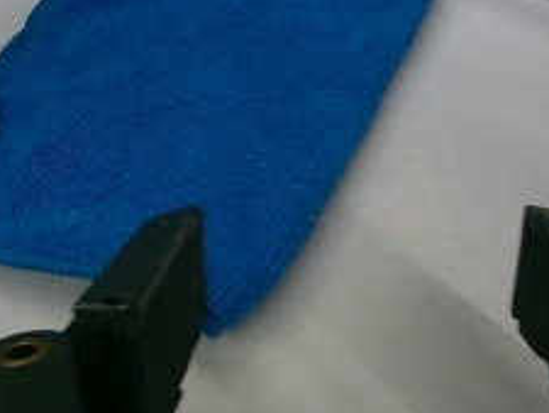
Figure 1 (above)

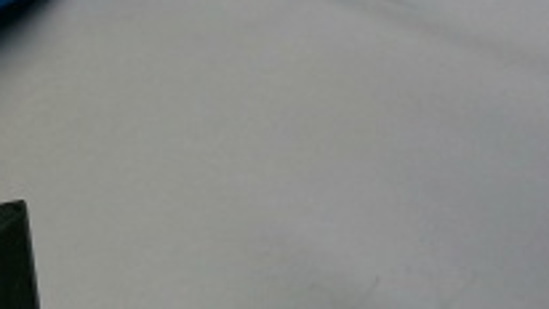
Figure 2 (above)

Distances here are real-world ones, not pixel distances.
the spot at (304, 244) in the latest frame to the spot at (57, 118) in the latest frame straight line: 11.8 centimetres
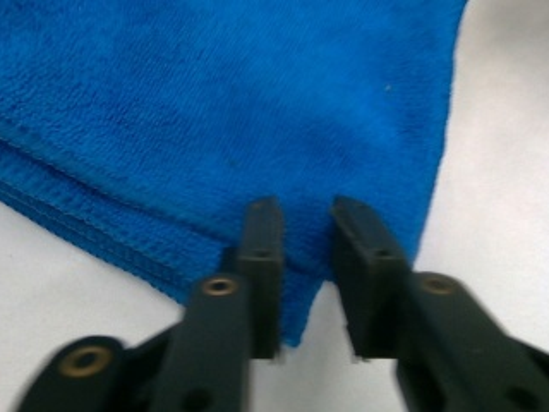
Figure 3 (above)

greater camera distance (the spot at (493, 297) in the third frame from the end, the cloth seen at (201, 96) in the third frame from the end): the cloth seen at (201, 96) in the third frame from the end
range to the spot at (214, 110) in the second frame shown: 21.3 centimetres
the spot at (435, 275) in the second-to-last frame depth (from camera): 15.4 centimetres
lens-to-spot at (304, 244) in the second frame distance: 16.8 centimetres
